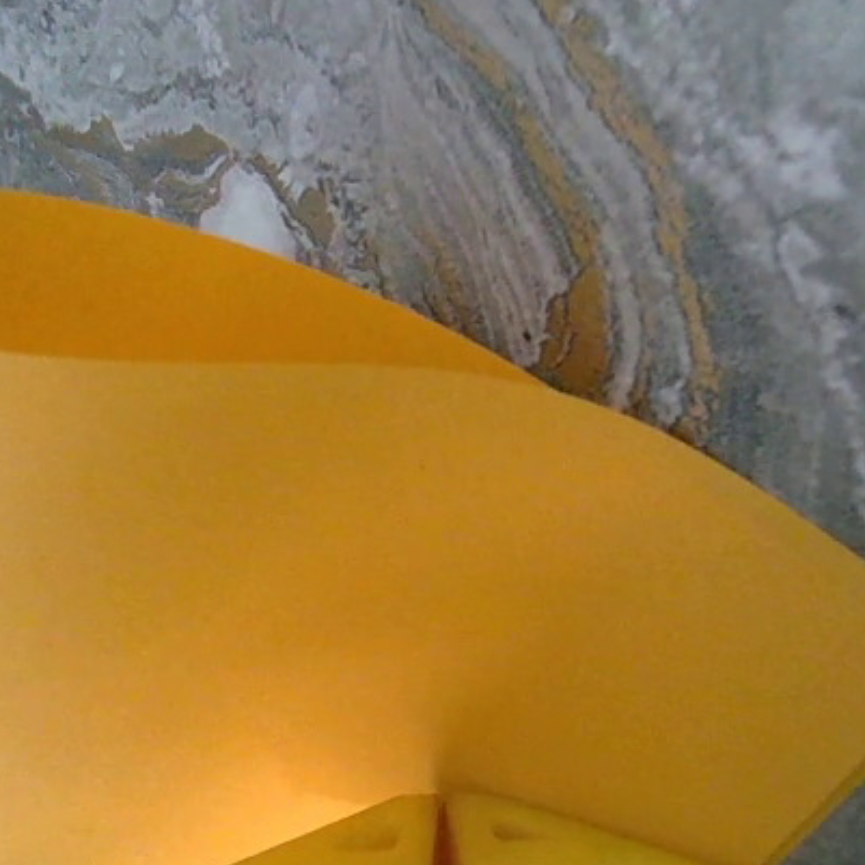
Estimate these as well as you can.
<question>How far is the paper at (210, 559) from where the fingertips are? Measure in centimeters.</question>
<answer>Approximately 4.4 centimeters</answer>
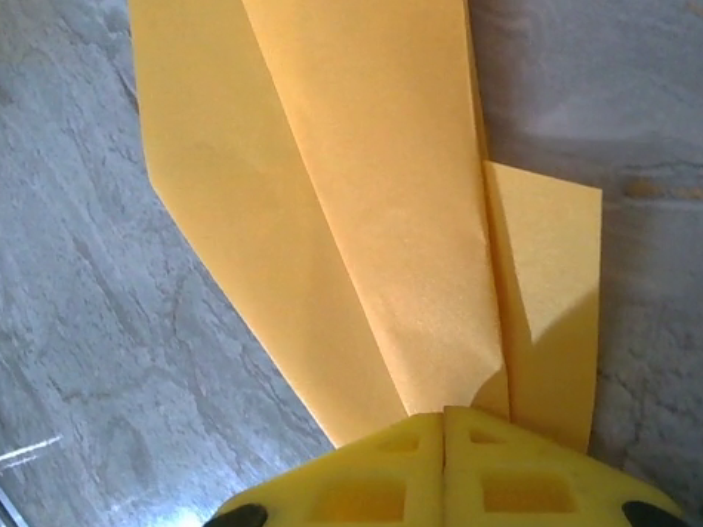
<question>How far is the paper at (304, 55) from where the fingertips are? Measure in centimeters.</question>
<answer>Approximately 6.9 centimeters</answer>
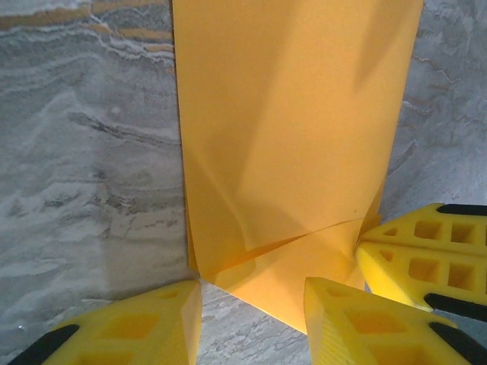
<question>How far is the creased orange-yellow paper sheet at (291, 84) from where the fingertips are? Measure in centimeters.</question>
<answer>Approximately 6.6 centimeters</answer>
